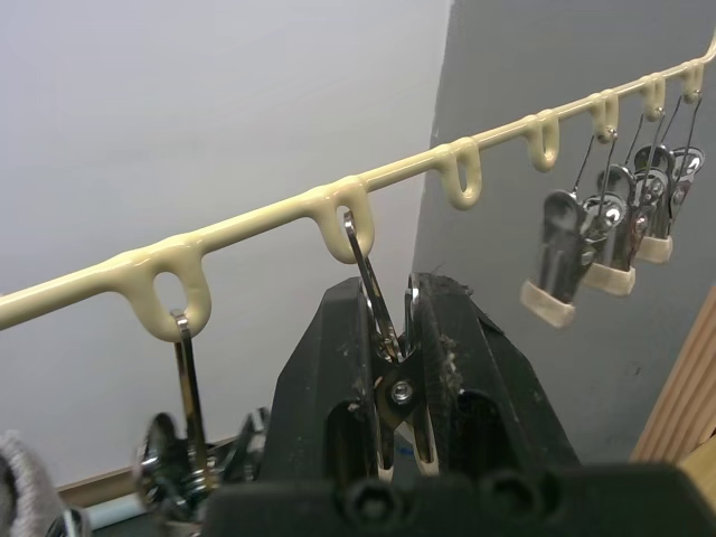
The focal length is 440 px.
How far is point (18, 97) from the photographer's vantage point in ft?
1.912

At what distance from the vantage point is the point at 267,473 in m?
0.062

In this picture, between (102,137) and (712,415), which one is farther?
(102,137)

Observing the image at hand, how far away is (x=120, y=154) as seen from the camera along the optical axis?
2.185 ft

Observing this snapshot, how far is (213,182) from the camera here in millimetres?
749

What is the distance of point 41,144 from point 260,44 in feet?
1.168

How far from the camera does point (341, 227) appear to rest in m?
0.120

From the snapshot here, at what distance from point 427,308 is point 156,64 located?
2.336ft

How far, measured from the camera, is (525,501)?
53mm

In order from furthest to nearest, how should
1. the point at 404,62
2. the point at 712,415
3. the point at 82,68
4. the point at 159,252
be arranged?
the point at 404,62
the point at 82,68
the point at 712,415
the point at 159,252

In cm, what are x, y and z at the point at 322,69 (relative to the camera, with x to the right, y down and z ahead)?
(-6.3, -34.0, 76.2)

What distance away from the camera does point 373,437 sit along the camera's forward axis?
6.7 cm

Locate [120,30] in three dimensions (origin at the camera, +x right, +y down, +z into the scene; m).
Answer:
(-0.335, -0.329, 0.609)

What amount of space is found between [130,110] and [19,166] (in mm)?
170

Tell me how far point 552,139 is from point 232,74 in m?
0.657

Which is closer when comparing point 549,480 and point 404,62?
point 549,480

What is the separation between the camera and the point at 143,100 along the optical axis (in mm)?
654

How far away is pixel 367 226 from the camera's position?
120mm

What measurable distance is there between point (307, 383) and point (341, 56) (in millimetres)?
798

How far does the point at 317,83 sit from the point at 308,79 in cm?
1.8

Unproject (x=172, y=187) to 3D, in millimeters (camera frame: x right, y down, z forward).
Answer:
(-307, -128, 721)

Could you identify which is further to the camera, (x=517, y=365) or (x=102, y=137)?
(x=102, y=137)

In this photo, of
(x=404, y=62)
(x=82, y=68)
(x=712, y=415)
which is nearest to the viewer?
(x=712, y=415)
